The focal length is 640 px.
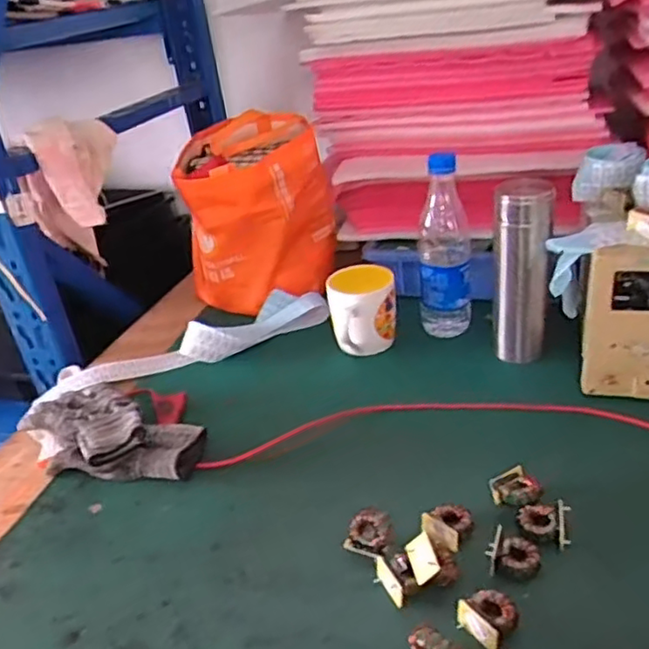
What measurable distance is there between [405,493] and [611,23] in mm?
841

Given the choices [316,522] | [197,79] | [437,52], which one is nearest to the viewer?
[316,522]

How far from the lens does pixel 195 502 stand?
613 mm

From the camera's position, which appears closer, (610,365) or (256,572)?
(256,572)

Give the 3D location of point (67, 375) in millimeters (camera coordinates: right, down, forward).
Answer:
(-333, 66, 826)

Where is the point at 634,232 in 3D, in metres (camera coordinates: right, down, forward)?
(0.302, -0.090, 0.619)

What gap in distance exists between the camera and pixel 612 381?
2.108 feet

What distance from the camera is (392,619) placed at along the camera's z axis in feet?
1.57

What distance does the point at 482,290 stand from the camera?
2.627 ft

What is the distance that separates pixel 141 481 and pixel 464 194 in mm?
568

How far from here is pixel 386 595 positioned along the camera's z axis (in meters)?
0.49

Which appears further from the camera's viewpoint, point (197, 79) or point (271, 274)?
point (197, 79)

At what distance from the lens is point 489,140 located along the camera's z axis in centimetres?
81.5

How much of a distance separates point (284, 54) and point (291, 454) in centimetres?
77.6

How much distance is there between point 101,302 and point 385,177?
0.46 m

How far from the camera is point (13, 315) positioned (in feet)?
2.76

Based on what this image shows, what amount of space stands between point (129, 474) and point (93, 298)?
0.37 metres

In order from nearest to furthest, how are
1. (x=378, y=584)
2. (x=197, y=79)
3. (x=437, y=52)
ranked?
(x=378, y=584), (x=437, y=52), (x=197, y=79)

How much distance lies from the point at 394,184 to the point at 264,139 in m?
0.22

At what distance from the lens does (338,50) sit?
88.5 centimetres

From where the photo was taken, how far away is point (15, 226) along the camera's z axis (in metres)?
0.77

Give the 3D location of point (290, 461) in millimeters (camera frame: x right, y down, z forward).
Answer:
(-35, 141, 651)

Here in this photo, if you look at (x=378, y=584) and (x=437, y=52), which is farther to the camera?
(x=437, y=52)
